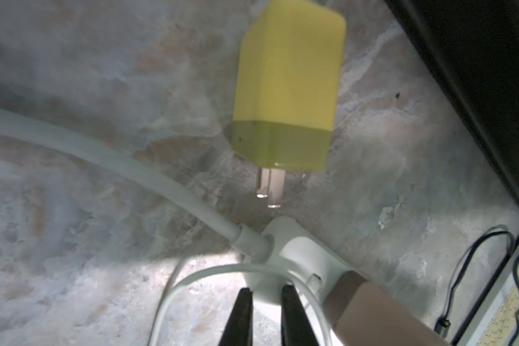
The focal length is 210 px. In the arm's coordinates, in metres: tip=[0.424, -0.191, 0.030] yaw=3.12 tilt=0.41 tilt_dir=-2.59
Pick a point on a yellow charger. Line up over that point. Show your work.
Yellow charger: pixel (294, 41)
Spot straight below the gripper: (263, 293)
Offset right in the image ≈ 0.003 m
Offset up in the image ≈ 0.093 m
Image right, in the arm's axes = (cos(yaw), sin(yaw)) = (cos(3.12), sin(3.12)) = (-1.000, 0.022)
Image up, in the arm's axes = (-sin(yaw), cos(yaw)) = (-0.022, -1.000)
Move = offset right · image right + offset up · image up = 0.003 · (-1.000, 0.022) + 0.093 · (-0.022, -1.000) = (-0.005, -0.093) m
Goal = tip + move = (0.424, -0.191) + (-0.005, -0.093) = (0.419, -0.284) m
Length of the move = √((-0.005)² + (-0.093)²) = 0.093 m
Already lined up (within 0.02 m)? 0.093 ≥ 0.02, so no
